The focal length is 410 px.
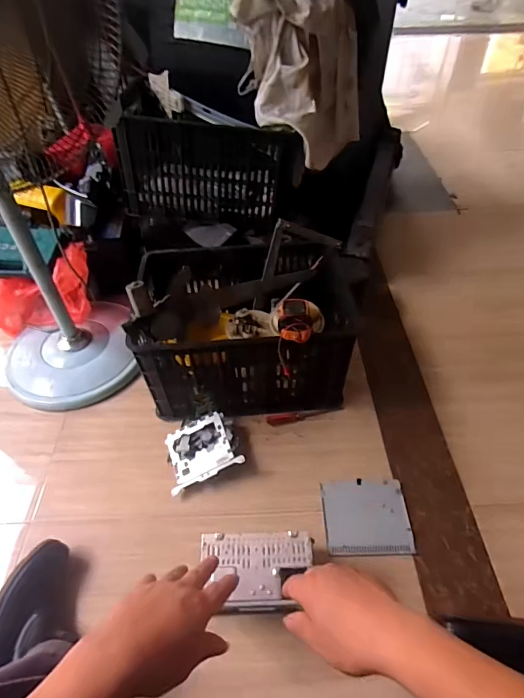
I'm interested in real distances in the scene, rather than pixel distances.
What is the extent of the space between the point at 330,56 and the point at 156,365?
95.0 centimetres

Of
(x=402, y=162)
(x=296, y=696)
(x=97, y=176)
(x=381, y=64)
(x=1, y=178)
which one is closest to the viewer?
(x=296, y=696)

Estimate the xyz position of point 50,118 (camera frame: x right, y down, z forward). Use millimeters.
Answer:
(-794, -866, 1524)

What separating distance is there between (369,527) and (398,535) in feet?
0.190

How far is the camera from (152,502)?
0.907m

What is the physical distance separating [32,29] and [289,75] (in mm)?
997

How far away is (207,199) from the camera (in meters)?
1.199

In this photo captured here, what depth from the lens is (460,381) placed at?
128.1 centimetres

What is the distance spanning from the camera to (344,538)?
0.837 metres

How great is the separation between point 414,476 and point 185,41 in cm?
131.6

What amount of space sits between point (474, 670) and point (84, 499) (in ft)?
2.740

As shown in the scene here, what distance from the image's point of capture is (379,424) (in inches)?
40.00

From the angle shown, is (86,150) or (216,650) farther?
(86,150)

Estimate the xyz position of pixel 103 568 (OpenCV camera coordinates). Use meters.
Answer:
(-0.314, 0.435, 0.803)

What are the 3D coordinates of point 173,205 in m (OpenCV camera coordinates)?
(-0.266, -0.432, 1.223)

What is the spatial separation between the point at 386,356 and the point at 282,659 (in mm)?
769

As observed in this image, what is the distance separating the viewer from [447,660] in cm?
30.8

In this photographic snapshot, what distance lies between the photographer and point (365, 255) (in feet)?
4.288

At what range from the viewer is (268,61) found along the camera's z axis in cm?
107.0

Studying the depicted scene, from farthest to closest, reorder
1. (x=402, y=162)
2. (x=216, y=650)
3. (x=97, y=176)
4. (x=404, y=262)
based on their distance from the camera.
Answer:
(x=402, y=162) > (x=404, y=262) > (x=97, y=176) > (x=216, y=650)

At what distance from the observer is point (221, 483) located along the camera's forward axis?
3.021 ft

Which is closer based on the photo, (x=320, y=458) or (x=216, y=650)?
(x=216, y=650)

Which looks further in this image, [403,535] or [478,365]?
[478,365]
